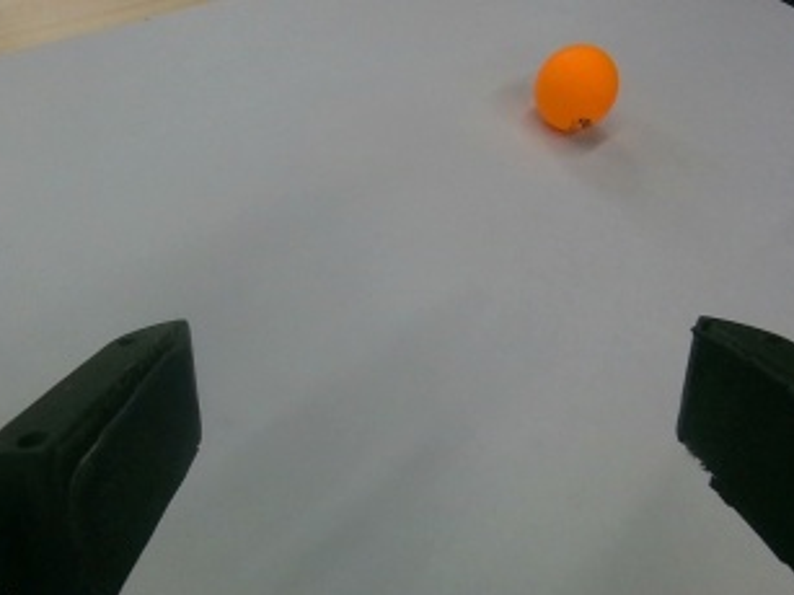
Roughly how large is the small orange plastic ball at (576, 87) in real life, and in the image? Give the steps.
True size ≈ 4.0 cm
Opposite edges: (576, 45), (576, 133)
Apparent size = 133 - 45 = 88 px
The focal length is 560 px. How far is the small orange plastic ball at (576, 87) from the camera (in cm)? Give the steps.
Depth = focal length × true size / apparent size = 560 × 4.0 / 88 = 25.5 cm
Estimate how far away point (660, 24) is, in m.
0.370
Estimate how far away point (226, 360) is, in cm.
19.5
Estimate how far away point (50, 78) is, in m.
0.267
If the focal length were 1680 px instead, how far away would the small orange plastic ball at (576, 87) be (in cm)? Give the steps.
Depth = focal length × true size / apparent size = 1680 × 4.0 / 88 = 76.4 cm
